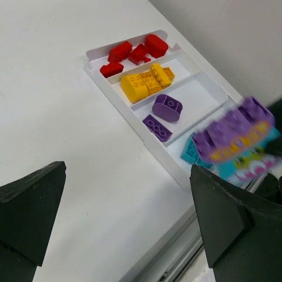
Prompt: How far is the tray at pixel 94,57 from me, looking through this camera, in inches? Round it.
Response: It's about 21 inches away.

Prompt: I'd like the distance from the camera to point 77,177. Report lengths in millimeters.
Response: About 394 millimeters from the camera.

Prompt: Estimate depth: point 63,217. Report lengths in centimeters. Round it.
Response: About 36 centimeters.

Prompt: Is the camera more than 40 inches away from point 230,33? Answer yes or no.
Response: no

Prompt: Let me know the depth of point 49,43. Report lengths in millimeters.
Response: It's roughly 513 millimeters from the lens.

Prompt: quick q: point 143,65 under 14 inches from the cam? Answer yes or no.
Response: no

